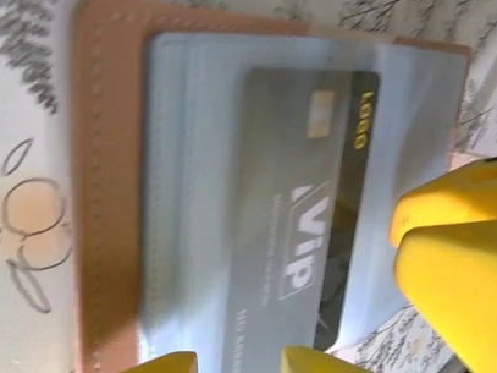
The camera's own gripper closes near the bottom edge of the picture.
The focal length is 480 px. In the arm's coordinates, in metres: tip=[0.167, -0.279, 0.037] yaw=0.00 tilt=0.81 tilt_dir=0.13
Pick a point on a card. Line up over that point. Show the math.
Card: at (307, 221)
Spot straight below the gripper: (179, 332)
Offset right in the picture ≈ 0.042 m
Offset up in the picture ≈ 0.014 m
Picture right, in the arm's axes = (cos(yaw), sin(yaw)) = (cos(0.00), sin(0.00)) = (1.000, 0.000)
Picture up, in the arm's axes = (-sin(yaw), cos(yaw)) = (0.000, 1.000)
Move = offset right * picture right + offset up * picture up = 0.042 * (1.000, 0.000) + 0.014 * (0.000, 1.000) = (0.042, 0.014) m
Target = tip + move = (0.167, -0.279) + (0.042, 0.014) = (0.209, -0.265) m
Length of the move = sqrt(0.042^2 + 0.014^2) = 0.044 m
Lined up before the move (within 0.02 m)? 0.044 >= 0.02, so no
